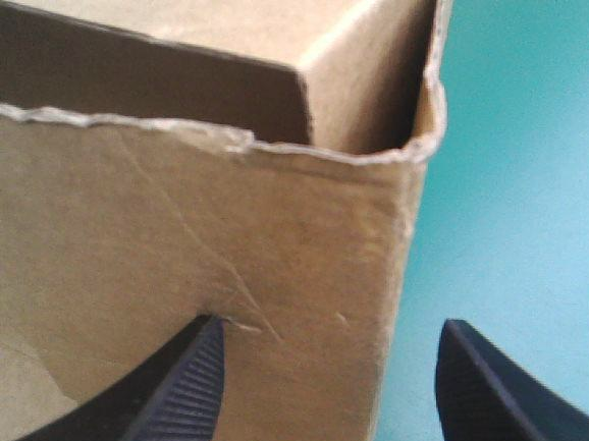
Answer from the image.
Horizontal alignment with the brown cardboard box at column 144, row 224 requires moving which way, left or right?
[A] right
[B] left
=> [B]
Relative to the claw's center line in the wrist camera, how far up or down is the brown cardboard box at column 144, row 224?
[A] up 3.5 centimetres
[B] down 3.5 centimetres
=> [A]
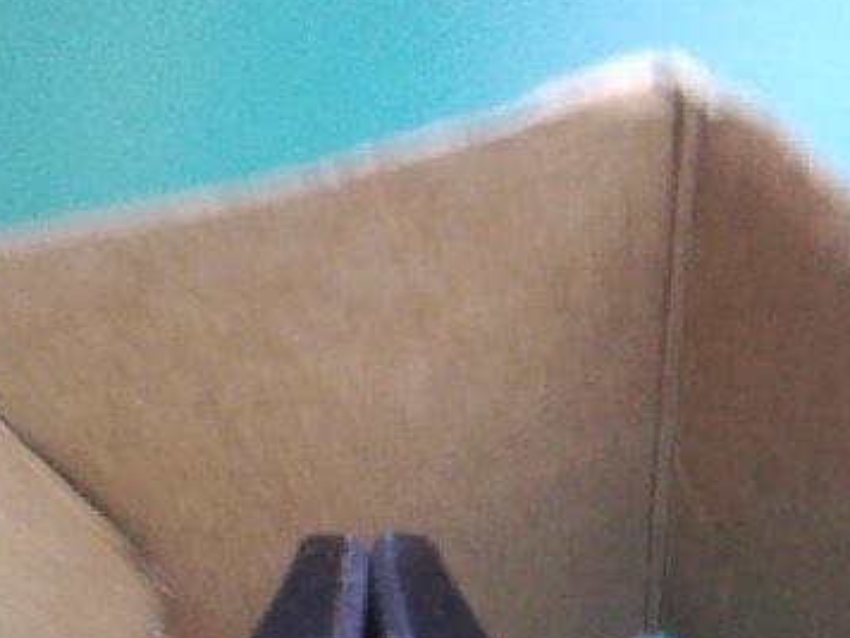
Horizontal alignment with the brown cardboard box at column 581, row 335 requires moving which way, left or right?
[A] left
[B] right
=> [B]
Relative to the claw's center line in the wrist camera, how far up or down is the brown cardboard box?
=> Up 0.5 centimetres
